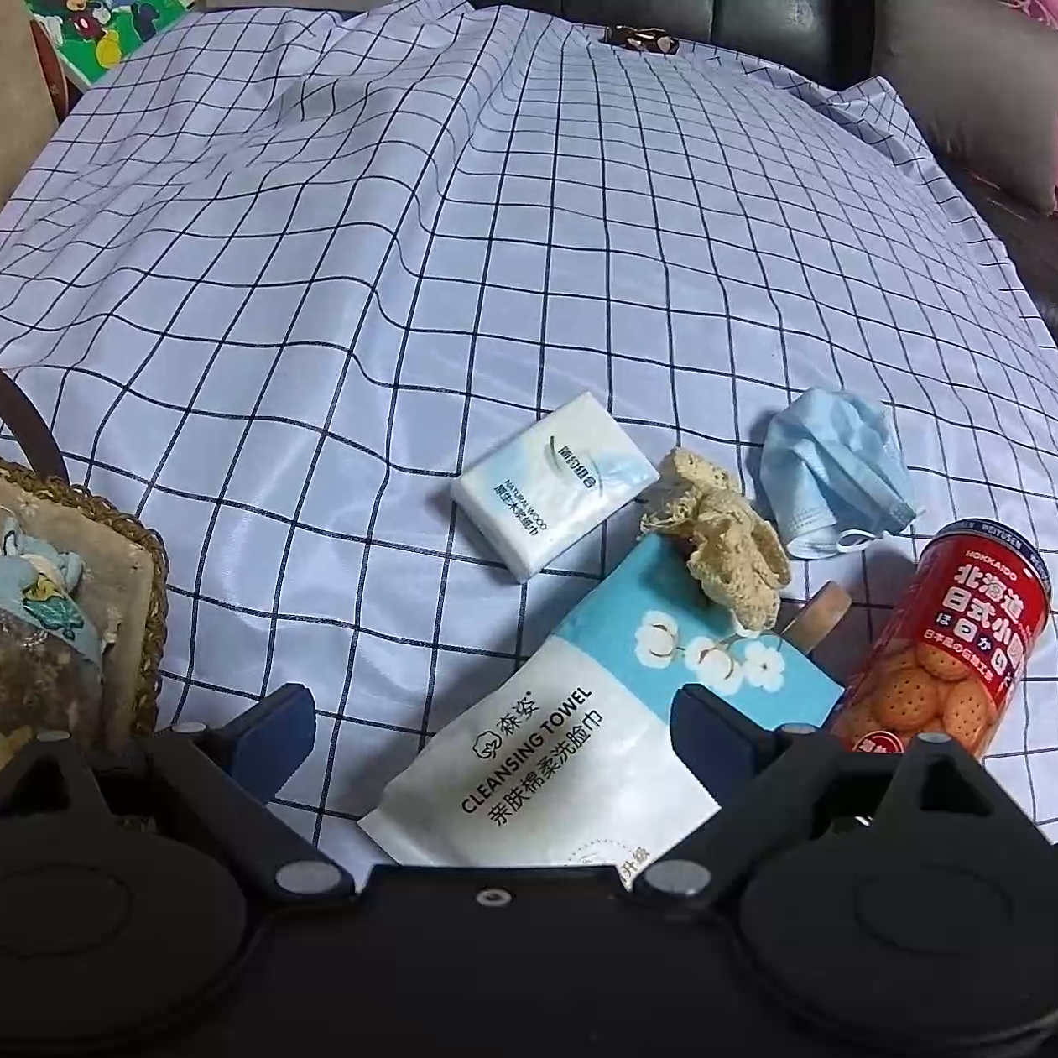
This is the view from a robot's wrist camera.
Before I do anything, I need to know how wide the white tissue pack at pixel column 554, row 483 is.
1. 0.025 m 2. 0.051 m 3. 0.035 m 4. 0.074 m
2
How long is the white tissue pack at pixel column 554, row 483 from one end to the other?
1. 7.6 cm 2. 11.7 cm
1
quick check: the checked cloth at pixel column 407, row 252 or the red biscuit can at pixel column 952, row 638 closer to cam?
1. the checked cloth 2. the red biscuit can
2
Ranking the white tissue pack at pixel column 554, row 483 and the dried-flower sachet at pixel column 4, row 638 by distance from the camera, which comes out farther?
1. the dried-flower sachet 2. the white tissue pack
2
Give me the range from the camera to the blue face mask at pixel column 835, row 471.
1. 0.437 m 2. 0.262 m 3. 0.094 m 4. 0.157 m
2
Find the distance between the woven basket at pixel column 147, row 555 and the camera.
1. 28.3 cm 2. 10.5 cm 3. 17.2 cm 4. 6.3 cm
3
